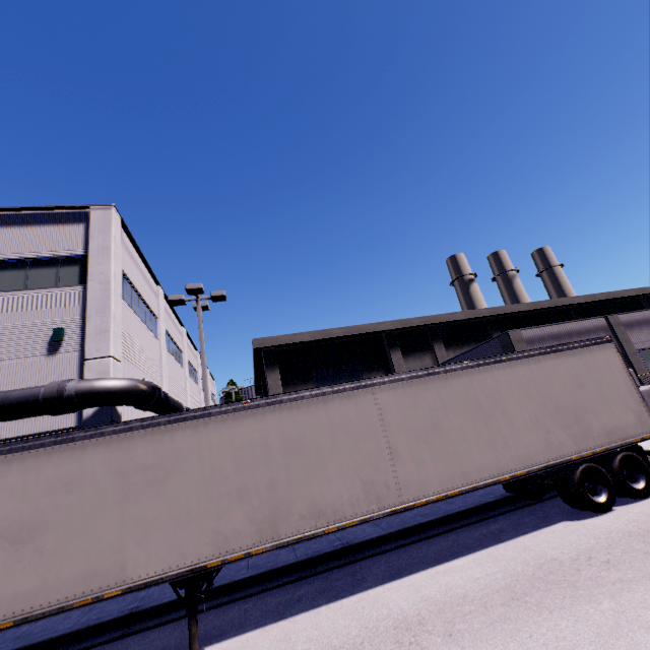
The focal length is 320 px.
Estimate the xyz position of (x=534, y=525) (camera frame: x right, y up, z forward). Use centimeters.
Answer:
(503, -481, 780)

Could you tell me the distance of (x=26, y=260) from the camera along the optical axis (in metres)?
14.0

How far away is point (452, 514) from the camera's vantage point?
9.14 m

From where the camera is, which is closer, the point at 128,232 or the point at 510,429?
the point at 510,429

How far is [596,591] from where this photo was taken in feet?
16.0

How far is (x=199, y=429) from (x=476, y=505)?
26.5ft

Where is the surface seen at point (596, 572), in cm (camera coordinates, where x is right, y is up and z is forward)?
(448, -408, 536)

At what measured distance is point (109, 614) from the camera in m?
7.26

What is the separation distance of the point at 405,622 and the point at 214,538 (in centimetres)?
349

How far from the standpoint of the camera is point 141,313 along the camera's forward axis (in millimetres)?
18766

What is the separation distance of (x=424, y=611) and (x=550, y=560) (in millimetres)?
2717

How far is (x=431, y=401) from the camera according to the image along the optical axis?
7.74 metres

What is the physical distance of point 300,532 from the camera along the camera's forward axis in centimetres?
626

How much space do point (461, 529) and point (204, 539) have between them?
21.5 feet

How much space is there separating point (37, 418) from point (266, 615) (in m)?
11.2

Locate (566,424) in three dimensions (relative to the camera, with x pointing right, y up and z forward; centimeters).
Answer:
(609, -250, 821)

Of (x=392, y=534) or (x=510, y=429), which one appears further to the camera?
(x=392, y=534)

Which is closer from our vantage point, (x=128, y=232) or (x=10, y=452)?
(x=10, y=452)

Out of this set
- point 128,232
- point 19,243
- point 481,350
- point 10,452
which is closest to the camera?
point 10,452

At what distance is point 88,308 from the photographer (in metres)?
13.5

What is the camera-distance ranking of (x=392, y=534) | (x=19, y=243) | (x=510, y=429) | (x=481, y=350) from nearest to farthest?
(x=510, y=429) → (x=392, y=534) → (x=19, y=243) → (x=481, y=350)

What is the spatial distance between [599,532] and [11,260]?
70.5ft

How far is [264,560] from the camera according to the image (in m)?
8.73
